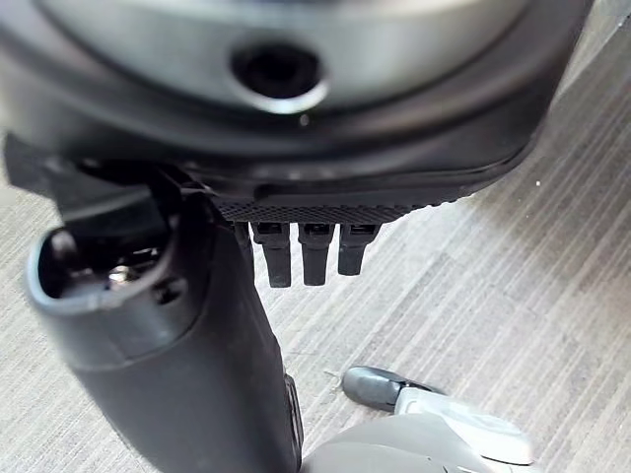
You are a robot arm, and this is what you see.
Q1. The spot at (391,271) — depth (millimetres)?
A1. 599

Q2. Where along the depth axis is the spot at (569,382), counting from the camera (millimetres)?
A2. 519

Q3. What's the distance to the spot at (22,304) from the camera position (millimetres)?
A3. 800

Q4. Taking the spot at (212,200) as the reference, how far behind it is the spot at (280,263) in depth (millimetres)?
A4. 79

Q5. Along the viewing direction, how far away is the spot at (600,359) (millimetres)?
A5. 513

